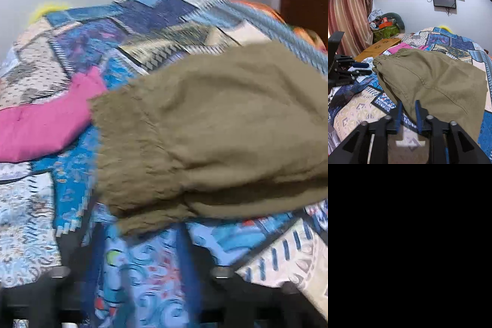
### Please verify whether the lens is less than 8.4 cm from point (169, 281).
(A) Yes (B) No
B

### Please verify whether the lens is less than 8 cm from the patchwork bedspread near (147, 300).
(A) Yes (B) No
B

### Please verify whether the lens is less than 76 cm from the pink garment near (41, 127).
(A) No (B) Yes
B

